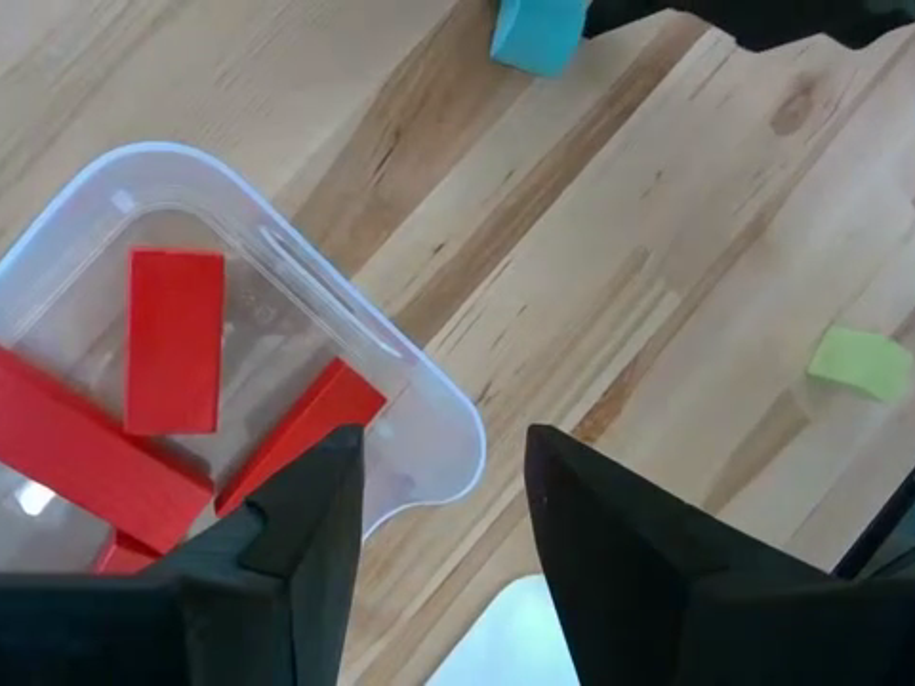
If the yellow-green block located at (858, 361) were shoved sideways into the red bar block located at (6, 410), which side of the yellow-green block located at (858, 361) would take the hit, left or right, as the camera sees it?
left
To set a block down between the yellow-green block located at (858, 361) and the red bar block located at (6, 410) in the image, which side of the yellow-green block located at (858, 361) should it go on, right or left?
left
